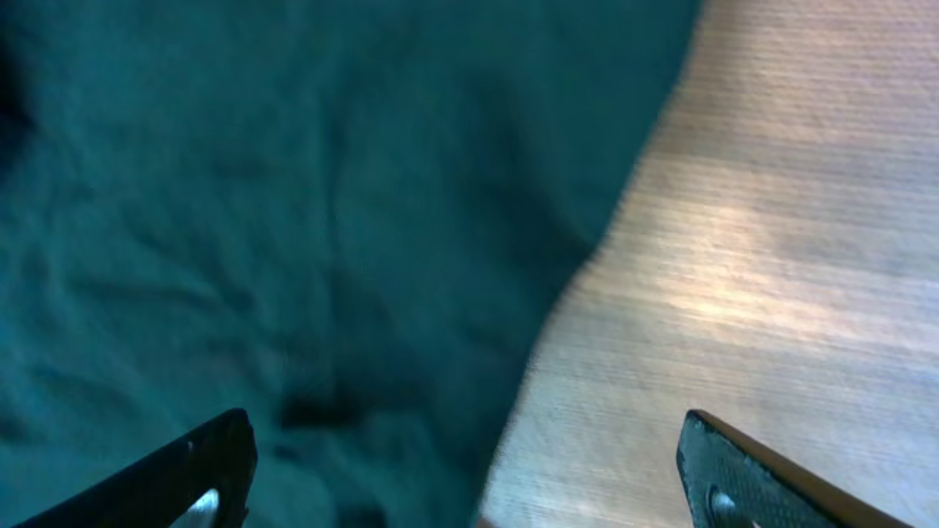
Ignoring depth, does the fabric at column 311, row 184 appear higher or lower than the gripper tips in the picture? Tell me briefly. In the picture, the fabric at column 311, row 184 appears higher than the gripper tips.
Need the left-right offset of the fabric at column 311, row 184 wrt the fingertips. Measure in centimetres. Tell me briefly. 5.0 cm to the left to line up with the fabric at column 311, row 184.
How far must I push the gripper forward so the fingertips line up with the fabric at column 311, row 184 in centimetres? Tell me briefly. Something like 7.6 cm.
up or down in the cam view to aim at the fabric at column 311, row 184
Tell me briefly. Up, toward the fabric at column 311, row 184.
